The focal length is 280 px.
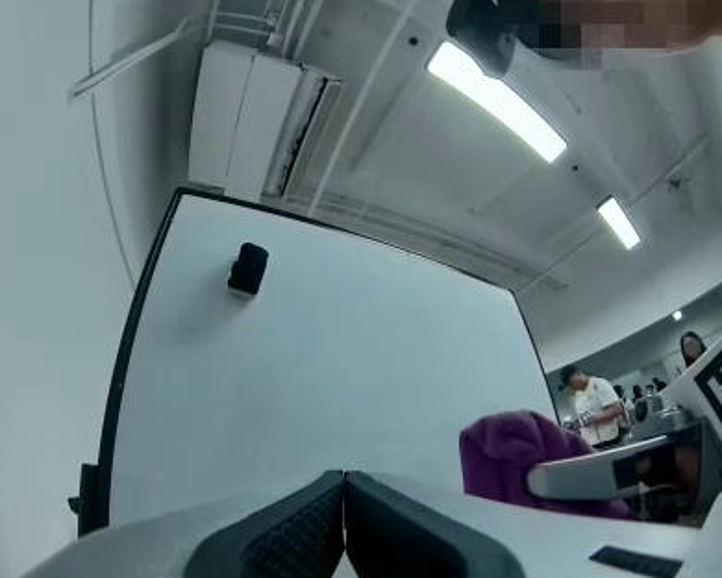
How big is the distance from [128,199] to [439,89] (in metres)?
2.165

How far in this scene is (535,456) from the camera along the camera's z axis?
15.4cm

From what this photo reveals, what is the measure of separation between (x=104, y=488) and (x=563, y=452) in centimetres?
48.8

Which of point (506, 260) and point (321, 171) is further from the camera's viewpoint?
point (506, 260)

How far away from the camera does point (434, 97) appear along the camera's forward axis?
6.392 feet

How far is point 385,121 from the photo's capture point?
206.5 cm

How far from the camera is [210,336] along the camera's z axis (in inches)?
15.98

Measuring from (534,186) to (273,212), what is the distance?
3.032 meters

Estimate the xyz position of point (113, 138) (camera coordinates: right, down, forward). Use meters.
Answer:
(-0.961, -0.648, 0.827)

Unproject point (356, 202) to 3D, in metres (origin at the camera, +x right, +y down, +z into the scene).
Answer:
(-0.040, -0.845, 2.716)

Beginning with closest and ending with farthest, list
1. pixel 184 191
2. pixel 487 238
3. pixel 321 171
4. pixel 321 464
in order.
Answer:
pixel 321 464, pixel 184 191, pixel 321 171, pixel 487 238

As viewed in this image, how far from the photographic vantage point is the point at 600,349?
3708 millimetres

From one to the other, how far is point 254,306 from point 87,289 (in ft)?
3.153

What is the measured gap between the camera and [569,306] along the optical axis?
4.255m

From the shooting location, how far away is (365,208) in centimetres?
274.8

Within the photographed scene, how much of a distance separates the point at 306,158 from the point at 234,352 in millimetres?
1690

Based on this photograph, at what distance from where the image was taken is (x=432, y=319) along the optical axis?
0.706 meters

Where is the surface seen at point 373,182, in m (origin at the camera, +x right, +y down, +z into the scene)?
(0.118, -1.000, 2.583)

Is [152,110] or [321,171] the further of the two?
[321,171]

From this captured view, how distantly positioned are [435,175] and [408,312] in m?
2.287

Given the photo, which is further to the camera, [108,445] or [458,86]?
[458,86]

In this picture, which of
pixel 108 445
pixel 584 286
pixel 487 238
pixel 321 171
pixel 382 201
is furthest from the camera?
pixel 584 286

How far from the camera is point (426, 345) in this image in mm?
641
